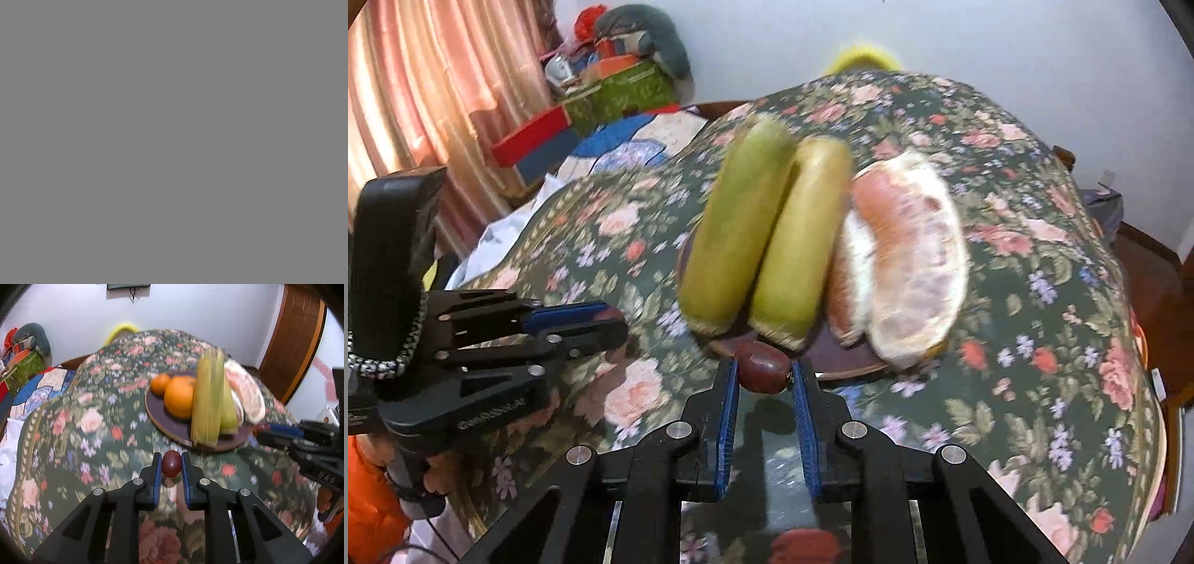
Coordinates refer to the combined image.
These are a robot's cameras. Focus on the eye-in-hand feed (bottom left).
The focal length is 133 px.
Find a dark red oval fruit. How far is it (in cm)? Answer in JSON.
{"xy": [172, 466], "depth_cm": 11.1}
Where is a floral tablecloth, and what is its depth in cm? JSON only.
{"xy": [90, 422], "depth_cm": 16.8}
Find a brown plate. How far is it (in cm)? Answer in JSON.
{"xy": [165, 430], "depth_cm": 16.9}
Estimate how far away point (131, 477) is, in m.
0.134
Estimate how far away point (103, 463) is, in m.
0.137
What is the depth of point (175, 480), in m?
0.141
